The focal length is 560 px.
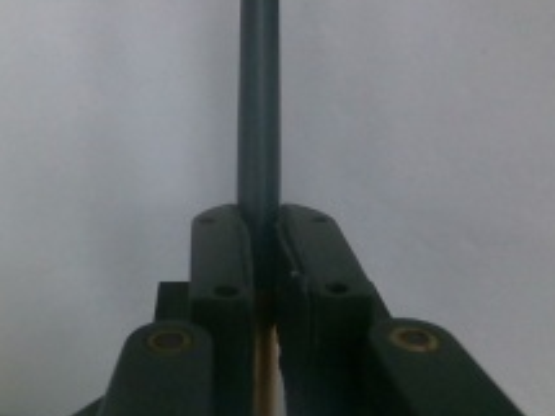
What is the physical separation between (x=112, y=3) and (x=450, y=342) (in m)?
0.11

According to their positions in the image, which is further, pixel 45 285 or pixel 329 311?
pixel 45 285

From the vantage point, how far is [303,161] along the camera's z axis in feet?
0.43

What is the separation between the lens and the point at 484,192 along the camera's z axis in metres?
0.14

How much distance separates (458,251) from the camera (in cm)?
13.5

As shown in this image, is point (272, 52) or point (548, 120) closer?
point (272, 52)

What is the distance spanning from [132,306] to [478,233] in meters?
0.08

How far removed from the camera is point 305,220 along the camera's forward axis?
0.317ft

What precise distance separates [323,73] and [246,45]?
3.7cm

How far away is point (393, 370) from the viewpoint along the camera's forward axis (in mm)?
67

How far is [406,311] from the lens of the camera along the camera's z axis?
0.439 feet

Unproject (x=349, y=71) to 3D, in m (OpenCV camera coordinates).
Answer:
(0.016, -0.032, 0.133)

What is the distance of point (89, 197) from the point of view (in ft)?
0.42

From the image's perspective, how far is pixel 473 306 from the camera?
0.14m

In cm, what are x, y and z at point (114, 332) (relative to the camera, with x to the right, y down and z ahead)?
(-3.9, 3.0, 13.0)

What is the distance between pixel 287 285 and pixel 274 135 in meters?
0.03

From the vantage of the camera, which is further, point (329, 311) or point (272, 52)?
point (272, 52)

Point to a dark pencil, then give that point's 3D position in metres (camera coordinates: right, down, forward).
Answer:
(259, 65), at (-0.003, -0.025, 0.099)
